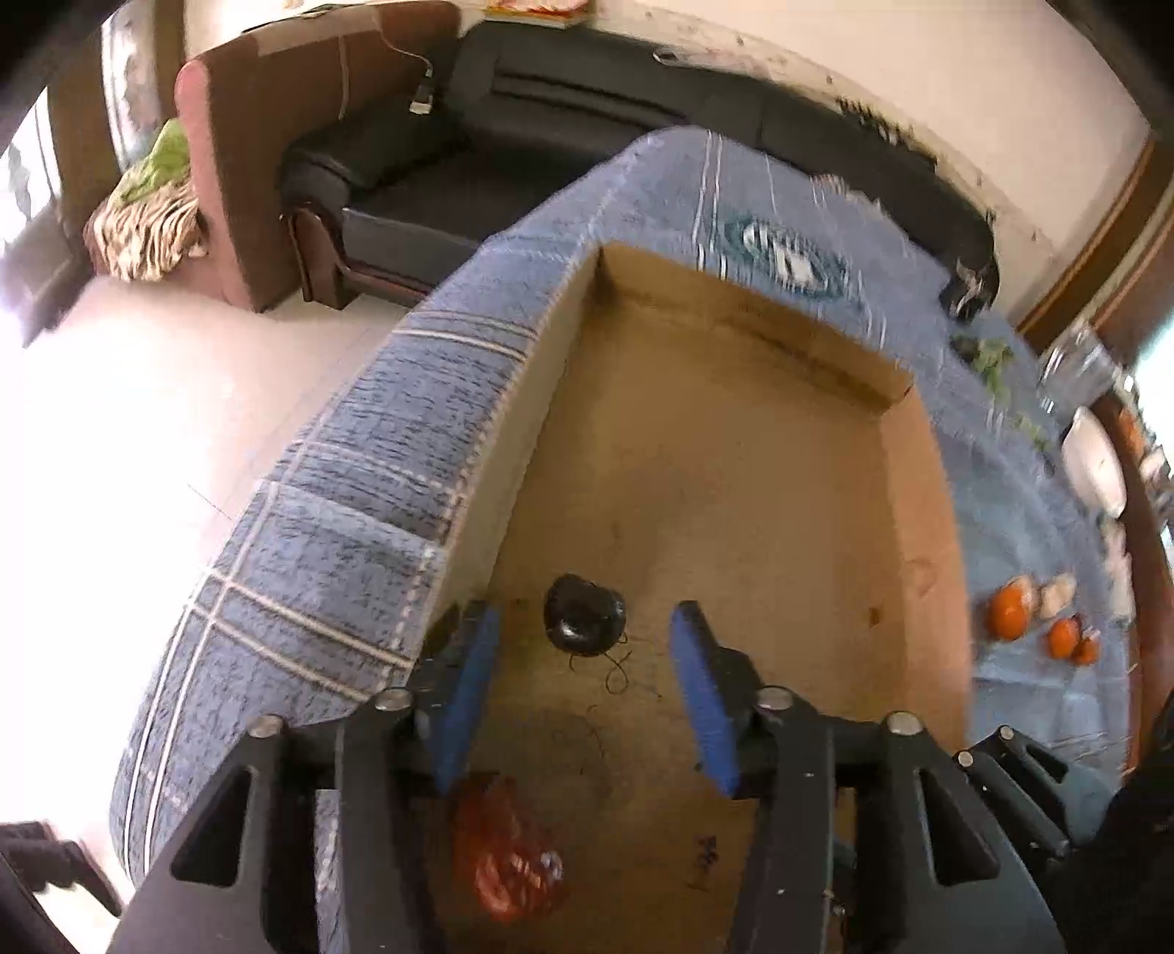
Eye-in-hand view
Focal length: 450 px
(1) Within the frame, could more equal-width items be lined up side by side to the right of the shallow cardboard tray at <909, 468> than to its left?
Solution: no
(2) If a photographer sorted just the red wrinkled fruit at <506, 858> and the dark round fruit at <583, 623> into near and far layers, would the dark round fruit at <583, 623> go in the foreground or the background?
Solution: the background
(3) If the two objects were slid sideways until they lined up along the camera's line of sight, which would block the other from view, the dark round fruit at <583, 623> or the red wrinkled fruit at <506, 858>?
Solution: the red wrinkled fruit
